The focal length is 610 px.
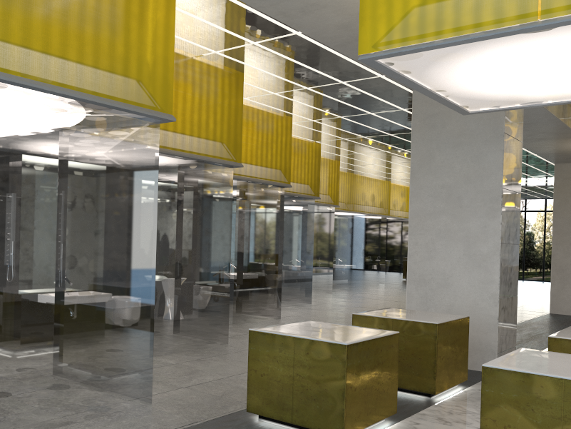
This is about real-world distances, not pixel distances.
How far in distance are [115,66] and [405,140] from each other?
17.0 meters

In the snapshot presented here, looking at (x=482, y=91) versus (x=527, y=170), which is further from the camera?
(x=527, y=170)

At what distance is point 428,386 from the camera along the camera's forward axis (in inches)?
385

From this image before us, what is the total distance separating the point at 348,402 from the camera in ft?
23.7

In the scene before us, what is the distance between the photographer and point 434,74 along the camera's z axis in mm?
7416

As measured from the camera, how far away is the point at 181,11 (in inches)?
388

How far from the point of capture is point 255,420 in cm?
777

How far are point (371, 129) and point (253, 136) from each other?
5302 mm

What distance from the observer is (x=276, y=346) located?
25.0 ft

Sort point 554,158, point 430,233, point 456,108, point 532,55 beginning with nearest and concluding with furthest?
point 532,55 → point 456,108 → point 430,233 → point 554,158

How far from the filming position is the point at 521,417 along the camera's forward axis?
6330 mm

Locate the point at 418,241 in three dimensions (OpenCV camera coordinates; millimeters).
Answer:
(2499, 551, 13176)

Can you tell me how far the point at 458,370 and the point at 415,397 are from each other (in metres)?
1.10

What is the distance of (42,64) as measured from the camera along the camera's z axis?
6.32 metres

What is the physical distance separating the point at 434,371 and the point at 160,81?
19.0 ft

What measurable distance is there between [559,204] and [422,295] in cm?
1402

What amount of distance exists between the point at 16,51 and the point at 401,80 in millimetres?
4299

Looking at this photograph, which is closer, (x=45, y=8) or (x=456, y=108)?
(x=45, y=8)

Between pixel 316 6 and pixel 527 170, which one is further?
pixel 527 170

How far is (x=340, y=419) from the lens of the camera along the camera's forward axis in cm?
717

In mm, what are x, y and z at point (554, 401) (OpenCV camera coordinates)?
(2304, 1681, 6221)

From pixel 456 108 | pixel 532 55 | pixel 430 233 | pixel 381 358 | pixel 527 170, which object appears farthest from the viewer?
pixel 527 170

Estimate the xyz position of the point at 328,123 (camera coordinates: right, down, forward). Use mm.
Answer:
(1222, -2756, 19629)
